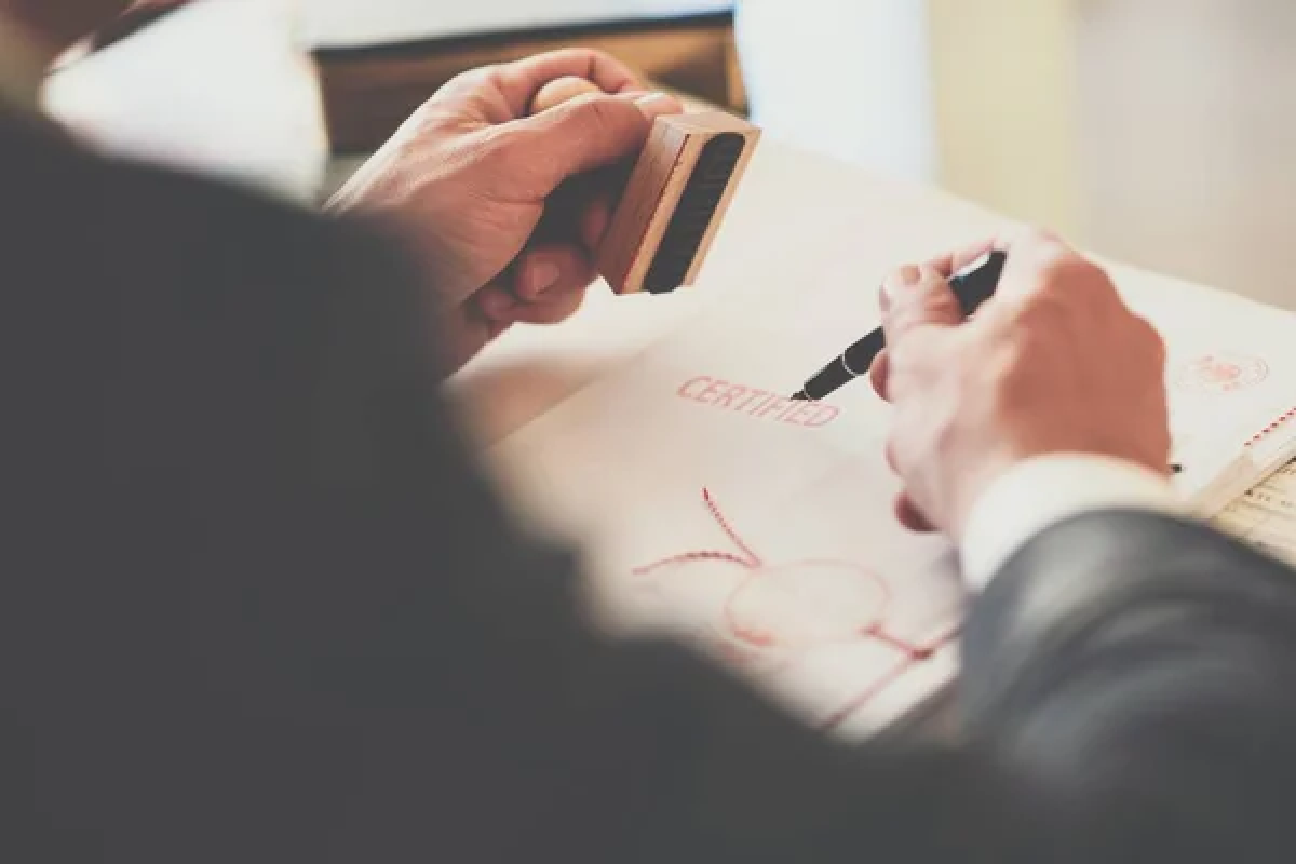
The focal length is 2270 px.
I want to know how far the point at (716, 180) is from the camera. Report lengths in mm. 919
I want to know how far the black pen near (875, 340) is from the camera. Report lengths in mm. 879
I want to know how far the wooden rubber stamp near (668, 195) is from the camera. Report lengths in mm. 920
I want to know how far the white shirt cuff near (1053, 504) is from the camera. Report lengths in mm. 702
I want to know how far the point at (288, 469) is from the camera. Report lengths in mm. 546
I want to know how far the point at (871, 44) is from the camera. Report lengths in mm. 1268
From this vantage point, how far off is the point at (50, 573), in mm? 536
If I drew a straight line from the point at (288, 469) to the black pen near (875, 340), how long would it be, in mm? 379
